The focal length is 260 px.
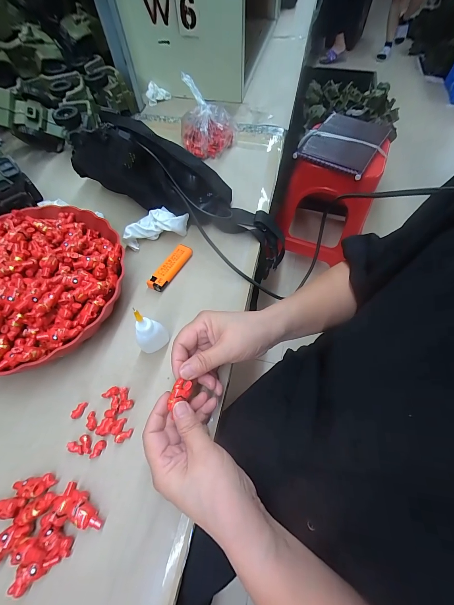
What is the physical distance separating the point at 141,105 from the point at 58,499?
0.787 meters

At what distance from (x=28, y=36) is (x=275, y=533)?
927 millimetres

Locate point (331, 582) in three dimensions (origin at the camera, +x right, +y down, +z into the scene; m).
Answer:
(0.080, 0.216, 0.203)

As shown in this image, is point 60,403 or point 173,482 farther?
point 60,403

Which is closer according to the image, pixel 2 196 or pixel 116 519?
pixel 116 519

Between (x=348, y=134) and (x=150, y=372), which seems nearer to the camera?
(x=150, y=372)

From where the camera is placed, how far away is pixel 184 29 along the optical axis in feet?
1.868

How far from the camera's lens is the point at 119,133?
36.0 cm

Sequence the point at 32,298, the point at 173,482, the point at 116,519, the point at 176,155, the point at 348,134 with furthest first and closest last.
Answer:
the point at 348,134
the point at 176,155
the point at 32,298
the point at 116,519
the point at 173,482

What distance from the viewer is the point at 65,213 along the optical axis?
1.244 ft

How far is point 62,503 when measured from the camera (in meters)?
0.235

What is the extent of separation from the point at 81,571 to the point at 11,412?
0.545 ft

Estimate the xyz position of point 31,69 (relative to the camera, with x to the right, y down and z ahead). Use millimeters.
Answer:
(-422, -504, 570)

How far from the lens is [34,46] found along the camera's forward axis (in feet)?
1.837

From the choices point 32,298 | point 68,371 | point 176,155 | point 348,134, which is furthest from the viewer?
point 348,134

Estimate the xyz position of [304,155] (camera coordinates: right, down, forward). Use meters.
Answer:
(0.266, -0.503, 0.898)

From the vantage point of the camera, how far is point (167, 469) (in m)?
0.216

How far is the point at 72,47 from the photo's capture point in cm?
65.6

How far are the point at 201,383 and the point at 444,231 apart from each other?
0.251 m

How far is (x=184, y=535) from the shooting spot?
0.776 ft

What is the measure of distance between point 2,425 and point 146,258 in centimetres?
25.8

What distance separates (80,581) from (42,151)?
2.250ft

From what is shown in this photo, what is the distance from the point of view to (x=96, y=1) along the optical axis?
0.501 meters
